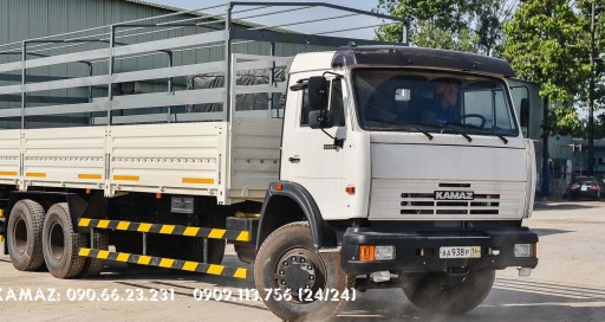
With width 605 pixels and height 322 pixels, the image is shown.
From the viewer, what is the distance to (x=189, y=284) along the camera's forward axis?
1303 centimetres

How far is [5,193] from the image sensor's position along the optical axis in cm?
1524

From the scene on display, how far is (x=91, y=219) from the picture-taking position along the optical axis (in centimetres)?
1304

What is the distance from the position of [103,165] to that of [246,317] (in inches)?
135

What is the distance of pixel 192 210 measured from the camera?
11.2 metres

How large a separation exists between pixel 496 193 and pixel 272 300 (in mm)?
2527

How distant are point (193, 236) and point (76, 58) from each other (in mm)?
3948

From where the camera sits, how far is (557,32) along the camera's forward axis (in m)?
48.8

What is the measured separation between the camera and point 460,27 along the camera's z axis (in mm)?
67251

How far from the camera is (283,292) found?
9.86 meters

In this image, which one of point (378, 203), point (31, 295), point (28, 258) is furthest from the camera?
point (28, 258)

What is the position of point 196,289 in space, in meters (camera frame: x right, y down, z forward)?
(-1.38, 1.67, 12.55)

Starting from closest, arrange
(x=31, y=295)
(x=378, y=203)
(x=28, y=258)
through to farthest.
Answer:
(x=378, y=203), (x=31, y=295), (x=28, y=258)

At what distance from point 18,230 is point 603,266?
9579 mm

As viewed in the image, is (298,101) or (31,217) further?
(31,217)

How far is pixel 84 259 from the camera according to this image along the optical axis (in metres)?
13.3

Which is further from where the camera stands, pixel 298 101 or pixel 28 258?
pixel 28 258

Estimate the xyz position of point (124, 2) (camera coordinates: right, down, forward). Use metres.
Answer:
(-5.90, -5.23, 31.86)

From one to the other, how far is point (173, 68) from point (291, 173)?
264 centimetres

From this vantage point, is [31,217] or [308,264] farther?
[31,217]

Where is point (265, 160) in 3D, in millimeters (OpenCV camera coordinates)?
(-402, -6, 10430)

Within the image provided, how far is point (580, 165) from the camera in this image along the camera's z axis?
69.9 m

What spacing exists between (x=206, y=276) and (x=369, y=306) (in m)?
3.44
